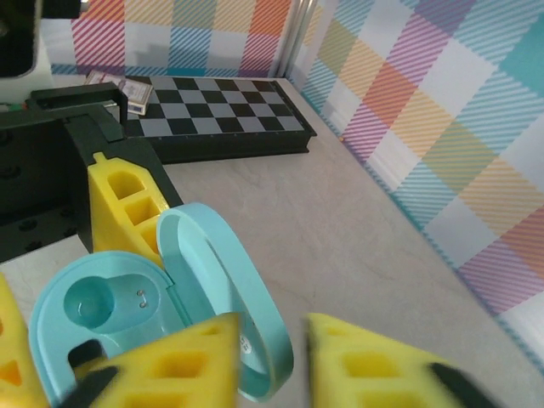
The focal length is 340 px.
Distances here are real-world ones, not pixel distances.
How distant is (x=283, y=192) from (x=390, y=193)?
0.791 feet

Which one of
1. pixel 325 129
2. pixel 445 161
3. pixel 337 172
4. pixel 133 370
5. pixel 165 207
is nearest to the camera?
pixel 133 370

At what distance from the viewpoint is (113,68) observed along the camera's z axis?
66.7 cm

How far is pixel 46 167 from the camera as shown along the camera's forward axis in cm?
12.9

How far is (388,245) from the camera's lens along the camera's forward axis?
535 millimetres

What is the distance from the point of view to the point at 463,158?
526mm

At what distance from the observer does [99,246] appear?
5.47 inches

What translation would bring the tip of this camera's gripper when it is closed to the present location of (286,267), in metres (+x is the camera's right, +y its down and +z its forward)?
(0.024, 0.048, 0.356)

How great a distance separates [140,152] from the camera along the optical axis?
0.417ft

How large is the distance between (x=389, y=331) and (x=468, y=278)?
0.708ft

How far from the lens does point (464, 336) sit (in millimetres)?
460

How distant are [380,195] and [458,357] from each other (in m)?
0.29

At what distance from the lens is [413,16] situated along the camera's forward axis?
1.829 feet

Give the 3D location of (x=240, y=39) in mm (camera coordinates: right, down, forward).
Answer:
(-61, -375, 753)

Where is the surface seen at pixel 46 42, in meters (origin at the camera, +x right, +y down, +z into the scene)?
(-0.387, -0.285, 0.578)

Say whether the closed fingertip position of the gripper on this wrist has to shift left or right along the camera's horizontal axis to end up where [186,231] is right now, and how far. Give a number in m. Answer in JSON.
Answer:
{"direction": "left", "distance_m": 0.025}

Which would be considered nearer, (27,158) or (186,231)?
(186,231)

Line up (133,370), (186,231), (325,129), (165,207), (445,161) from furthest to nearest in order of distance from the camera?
(325,129), (445,161), (165,207), (186,231), (133,370)

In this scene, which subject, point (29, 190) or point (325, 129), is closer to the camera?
point (29, 190)

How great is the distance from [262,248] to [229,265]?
0.38 metres

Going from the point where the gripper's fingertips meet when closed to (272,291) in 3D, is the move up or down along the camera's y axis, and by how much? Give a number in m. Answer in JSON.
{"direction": "down", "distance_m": 0.073}

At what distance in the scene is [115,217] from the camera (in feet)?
0.37

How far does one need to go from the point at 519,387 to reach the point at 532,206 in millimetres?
240

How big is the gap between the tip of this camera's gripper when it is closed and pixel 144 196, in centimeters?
6.4

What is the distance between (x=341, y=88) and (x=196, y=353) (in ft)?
2.39

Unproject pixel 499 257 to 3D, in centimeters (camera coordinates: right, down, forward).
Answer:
(35.3, 8.1, 50.5)

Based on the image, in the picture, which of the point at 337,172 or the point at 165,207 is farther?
the point at 337,172
